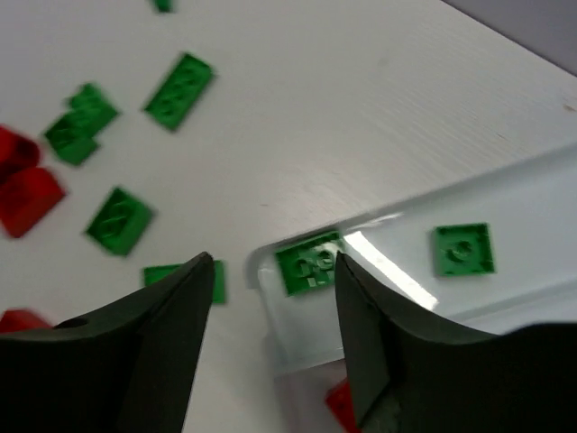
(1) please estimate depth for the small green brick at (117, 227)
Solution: 27.3 centimetres
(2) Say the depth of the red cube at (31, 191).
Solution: 29.3 centimetres
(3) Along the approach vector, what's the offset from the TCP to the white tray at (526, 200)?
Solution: 7.9 centimetres
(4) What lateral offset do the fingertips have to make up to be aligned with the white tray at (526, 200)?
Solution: Right by 16.6 centimetres
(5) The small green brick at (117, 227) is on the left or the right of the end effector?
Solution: Left
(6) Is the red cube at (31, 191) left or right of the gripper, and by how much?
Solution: Left by 21.1 centimetres
